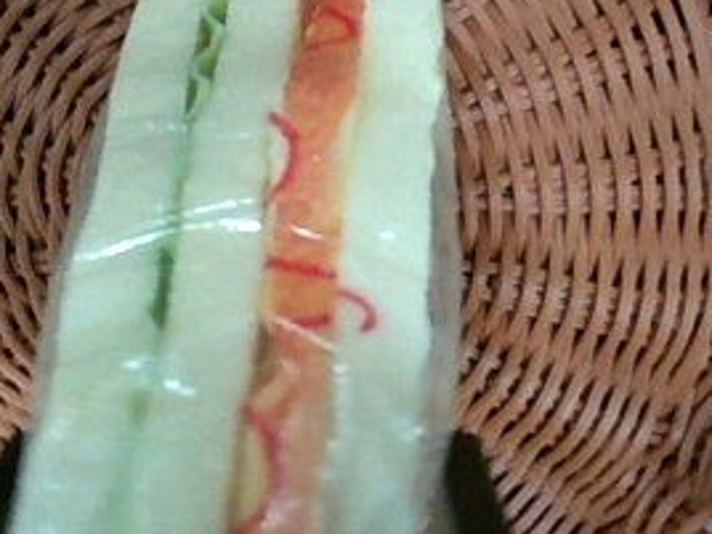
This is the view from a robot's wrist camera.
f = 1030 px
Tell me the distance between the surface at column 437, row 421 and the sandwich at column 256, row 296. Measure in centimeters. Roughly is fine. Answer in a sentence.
The vector from the surface at column 437, row 421 to the sandwich at column 256, row 296 has a length of 3 cm.

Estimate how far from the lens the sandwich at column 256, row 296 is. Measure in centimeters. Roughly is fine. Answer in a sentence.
From the viewpoint of this photo, the sandwich at column 256, row 296 is 13 cm away.

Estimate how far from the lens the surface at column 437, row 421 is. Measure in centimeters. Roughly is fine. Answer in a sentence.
The depth of the surface at column 437, row 421 is 14 cm.

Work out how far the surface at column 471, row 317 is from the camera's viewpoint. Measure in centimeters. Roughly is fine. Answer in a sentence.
From where the picture was taken, the surface at column 471, row 317 is about 22 cm away.

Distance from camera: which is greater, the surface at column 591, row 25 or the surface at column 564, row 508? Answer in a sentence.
Of the surface at column 591, row 25 and the surface at column 564, row 508, the more distant from the viewpoint is the surface at column 564, row 508.

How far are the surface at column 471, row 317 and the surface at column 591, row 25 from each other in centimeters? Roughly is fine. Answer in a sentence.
A string stretched from the surface at column 471, row 317 to the surface at column 591, row 25 would measure 6 cm.

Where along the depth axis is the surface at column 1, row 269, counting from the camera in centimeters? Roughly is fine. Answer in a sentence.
From the viewpoint of this photo, the surface at column 1, row 269 is 22 cm away.

